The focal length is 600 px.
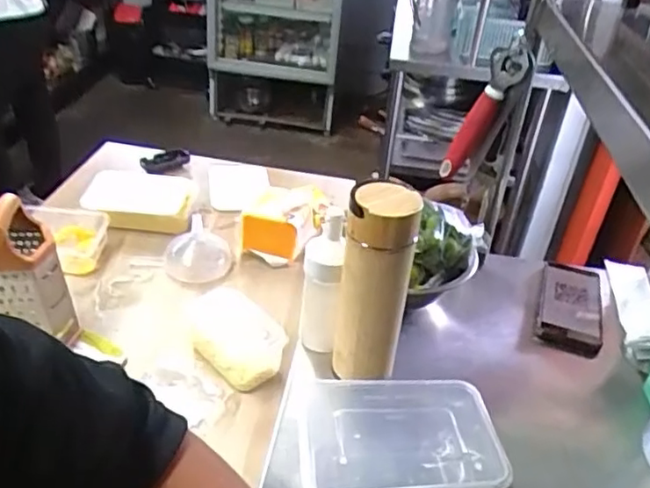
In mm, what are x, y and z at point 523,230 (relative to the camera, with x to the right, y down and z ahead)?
(654, -45, 1987)

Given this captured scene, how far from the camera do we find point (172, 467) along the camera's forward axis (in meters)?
0.331

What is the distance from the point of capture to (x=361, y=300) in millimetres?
625

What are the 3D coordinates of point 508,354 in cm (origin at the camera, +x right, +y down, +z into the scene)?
(23.1, 13.9, 76.2)

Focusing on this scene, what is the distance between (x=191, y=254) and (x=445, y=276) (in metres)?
0.506

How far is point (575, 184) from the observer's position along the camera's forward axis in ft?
6.079

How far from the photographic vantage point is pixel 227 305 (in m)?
0.928

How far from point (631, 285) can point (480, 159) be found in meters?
0.312

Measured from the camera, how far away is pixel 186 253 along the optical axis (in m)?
1.068

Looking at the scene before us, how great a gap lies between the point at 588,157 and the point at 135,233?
1.360m

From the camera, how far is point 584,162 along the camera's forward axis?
1.841 metres

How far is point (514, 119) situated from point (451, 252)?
0.174 meters

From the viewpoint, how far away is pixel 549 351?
75.0 centimetres

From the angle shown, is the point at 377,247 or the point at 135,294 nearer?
the point at 377,247

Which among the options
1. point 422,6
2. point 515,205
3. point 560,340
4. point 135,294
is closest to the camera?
point 560,340

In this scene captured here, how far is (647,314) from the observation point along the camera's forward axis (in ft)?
2.691

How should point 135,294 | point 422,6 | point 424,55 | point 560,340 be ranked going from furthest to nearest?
1. point 424,55
2. point 422,6
3. point 135,294
4. point 560,340

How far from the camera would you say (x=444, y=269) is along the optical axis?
724 mm

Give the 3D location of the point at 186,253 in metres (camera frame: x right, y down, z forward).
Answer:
(-0.244, 0.016, 1.068)

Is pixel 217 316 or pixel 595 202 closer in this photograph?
pixel 217 316

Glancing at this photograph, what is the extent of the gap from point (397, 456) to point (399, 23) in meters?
2.537

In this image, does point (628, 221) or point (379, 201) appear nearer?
point (379, 201)

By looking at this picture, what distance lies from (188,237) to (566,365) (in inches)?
25.82
